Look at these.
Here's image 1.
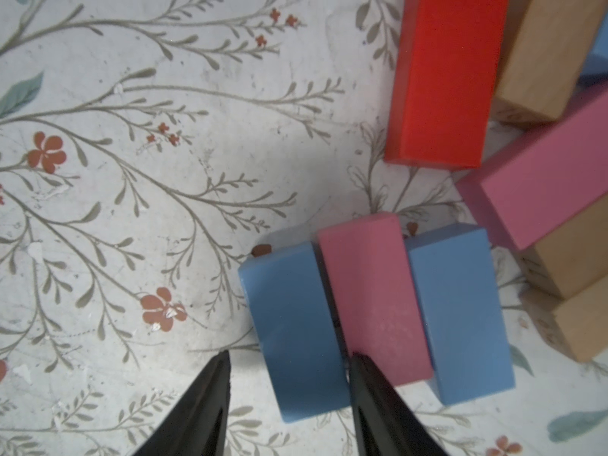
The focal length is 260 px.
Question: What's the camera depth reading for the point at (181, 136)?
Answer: 100 mm

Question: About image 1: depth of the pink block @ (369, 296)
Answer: 95 mm

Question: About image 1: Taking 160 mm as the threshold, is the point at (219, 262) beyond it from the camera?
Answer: no

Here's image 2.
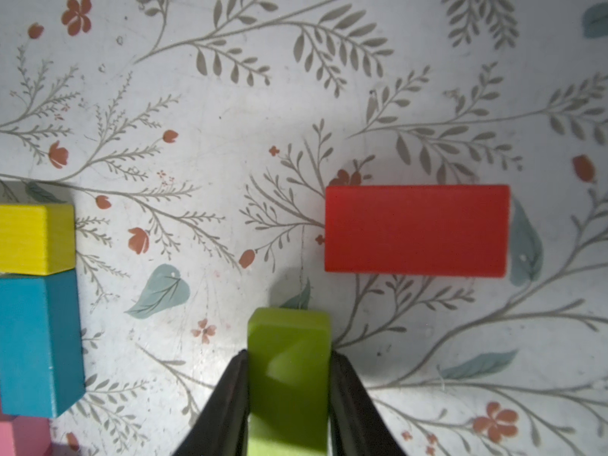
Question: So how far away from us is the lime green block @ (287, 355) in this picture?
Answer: 89 mm

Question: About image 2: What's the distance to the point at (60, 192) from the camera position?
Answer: 118 mm

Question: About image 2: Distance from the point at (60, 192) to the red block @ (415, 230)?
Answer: 160 mm

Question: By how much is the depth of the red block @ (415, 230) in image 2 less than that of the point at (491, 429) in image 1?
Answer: 32 mm

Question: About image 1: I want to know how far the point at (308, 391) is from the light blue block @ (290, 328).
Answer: 25 mm

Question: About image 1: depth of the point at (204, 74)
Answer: 98 mm

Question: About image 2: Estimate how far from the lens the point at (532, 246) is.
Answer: 101 mm

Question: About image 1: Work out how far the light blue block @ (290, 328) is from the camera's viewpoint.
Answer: 96 mm

